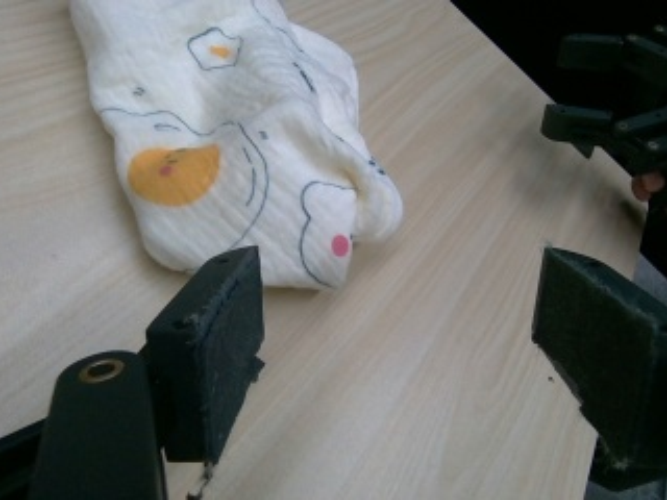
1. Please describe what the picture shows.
The picture shows a crumpled white cloth with cartoon egg designs on a light wood-grain surface, with the dark jaws of a gripper in the foreground and another dark mechanical device at the upper right.
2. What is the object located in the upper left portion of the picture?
A white patterned cloth
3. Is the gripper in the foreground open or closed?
The gripper is open.
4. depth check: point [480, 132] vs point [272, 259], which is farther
point [480, 132]
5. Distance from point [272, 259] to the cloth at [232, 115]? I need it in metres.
0.065 meters
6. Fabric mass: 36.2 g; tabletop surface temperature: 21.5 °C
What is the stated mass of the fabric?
36.2 g
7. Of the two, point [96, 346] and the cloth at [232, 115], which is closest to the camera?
point [96, 346]
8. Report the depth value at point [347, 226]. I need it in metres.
0.183 meters
